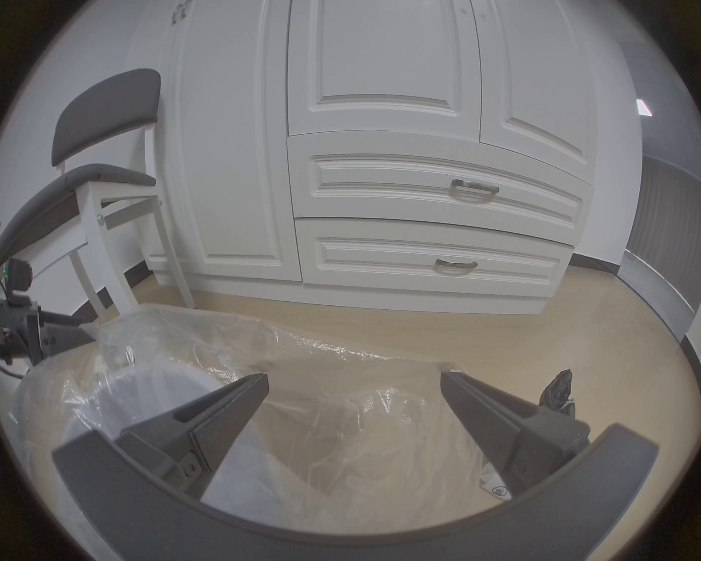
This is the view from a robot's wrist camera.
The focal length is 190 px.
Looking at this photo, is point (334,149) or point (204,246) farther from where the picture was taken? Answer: Point (204,246)
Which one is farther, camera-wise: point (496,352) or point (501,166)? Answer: Point (496,352)
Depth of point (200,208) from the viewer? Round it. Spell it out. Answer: Forty-four centimetres
